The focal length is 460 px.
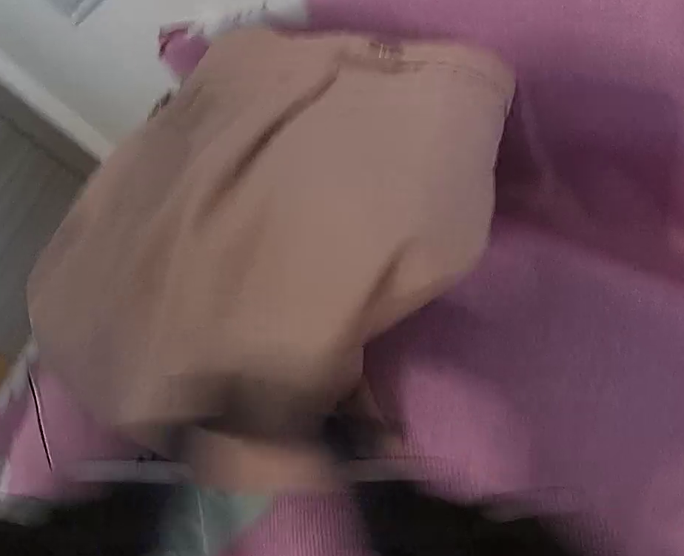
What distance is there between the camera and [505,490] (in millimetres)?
121

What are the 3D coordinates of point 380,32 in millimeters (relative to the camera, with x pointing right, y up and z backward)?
(26, 132, -224)

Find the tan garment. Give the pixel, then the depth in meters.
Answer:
[277,221], 0.158 meters

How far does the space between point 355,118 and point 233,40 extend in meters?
0.114

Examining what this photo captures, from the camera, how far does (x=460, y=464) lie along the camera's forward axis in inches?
5.20

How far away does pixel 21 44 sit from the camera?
67.1cm

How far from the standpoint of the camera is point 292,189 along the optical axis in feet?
0.530

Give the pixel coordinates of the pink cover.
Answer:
[662, 280]

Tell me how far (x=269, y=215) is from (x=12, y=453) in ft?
0.978

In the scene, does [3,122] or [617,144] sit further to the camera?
[3,122]

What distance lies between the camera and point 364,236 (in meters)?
0.143

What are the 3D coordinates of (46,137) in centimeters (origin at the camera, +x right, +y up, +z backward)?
(-78.9, 39.3, -101.2)

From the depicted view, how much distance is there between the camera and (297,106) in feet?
0.600

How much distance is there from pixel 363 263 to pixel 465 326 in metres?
0.045

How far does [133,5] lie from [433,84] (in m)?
0.362

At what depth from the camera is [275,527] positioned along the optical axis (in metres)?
0.149

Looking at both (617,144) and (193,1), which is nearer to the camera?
(617,144)

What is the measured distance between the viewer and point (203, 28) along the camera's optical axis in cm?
31.4
